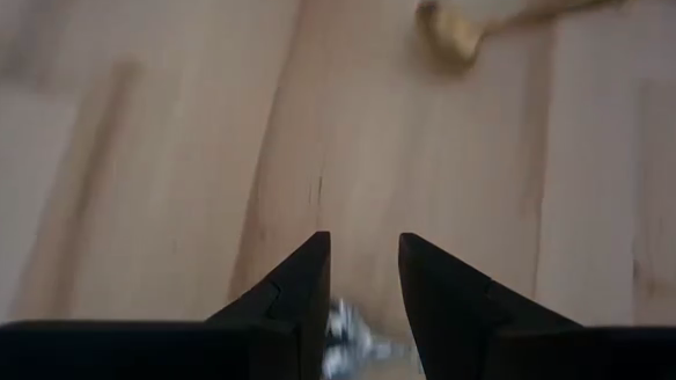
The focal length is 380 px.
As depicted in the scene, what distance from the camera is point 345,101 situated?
18.8cm

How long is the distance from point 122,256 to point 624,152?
25.0 cm

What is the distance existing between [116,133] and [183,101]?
35 millimetres

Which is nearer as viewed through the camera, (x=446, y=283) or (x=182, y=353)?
(x=182, y=353)

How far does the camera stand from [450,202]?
7.13 inches

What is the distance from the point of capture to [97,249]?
0.548 feet

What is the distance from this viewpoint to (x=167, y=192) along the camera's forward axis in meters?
0.17

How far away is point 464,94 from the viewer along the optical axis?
193 millimetres

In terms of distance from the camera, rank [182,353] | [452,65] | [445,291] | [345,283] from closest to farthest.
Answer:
[182,353] < [445,291] < [345,283] < [452,65]

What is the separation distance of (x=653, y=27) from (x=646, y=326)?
6.30 inches

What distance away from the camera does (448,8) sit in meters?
0.19

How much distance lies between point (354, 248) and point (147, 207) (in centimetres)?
9.8

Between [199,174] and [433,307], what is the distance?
134 mm

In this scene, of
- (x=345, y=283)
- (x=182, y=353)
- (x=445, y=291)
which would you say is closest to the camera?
(x=182, y=353)

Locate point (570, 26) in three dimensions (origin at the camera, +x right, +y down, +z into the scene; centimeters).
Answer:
(12.7, -9.0, 20.4)

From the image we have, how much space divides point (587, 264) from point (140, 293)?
208mm

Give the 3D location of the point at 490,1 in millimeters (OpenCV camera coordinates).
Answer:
(84, -104, 204)

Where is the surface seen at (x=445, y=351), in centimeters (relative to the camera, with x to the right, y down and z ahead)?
(2.1, 3.2, 7.3)

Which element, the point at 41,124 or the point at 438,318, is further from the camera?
the point at 41,124

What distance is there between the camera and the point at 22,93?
179mm

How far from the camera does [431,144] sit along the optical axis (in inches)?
7.34

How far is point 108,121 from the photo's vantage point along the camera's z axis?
17.9 cm
